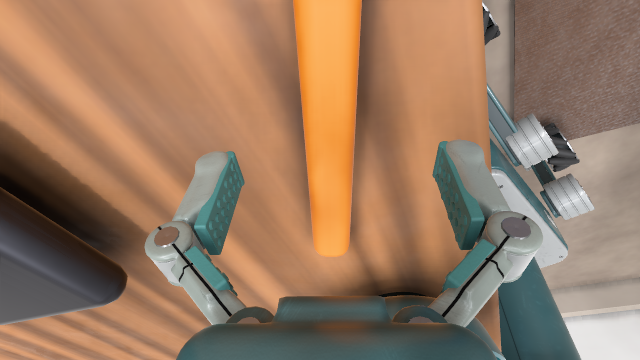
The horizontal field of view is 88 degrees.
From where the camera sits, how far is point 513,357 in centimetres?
49.0

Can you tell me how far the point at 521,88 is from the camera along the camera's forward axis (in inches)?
36.98

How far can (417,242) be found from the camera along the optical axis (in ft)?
0.70

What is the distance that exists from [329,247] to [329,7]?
0.13m

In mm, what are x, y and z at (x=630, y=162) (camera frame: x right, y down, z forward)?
(1078, -61, 1146)

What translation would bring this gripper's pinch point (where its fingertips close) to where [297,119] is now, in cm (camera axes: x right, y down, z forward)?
(-1.6, -2.1, 3.0)

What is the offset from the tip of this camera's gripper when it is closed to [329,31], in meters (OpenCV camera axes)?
(-0.003, -0.040, -0.015)

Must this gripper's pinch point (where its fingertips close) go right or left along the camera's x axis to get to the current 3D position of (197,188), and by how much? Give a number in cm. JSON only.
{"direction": "left", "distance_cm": 4.4}

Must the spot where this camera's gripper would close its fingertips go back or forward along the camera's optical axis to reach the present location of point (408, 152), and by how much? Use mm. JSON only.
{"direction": "forward", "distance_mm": 42}

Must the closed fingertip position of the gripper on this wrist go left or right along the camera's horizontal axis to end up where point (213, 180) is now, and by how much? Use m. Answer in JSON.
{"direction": "left", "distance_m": 0.040}

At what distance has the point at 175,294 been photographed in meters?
0.28

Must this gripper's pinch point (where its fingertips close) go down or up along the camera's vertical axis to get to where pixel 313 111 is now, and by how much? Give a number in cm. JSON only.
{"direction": "up", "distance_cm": 1.9}

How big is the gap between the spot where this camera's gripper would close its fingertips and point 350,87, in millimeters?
27

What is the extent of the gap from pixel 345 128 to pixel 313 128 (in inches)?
0.50

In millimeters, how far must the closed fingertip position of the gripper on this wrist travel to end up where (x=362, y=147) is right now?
44

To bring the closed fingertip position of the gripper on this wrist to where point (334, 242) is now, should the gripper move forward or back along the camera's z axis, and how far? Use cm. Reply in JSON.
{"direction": "forward", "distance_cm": 6.6}

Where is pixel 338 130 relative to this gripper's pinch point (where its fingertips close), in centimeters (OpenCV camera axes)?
(0.2, -1.3, 1.2)

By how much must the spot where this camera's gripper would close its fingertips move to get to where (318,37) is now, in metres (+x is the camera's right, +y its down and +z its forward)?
(-0.006, -0.039, -0.014)

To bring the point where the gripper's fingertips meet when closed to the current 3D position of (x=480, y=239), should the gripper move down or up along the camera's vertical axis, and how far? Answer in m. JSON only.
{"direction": "down", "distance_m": 0.023}

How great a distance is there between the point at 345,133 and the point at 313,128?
0.52 inches
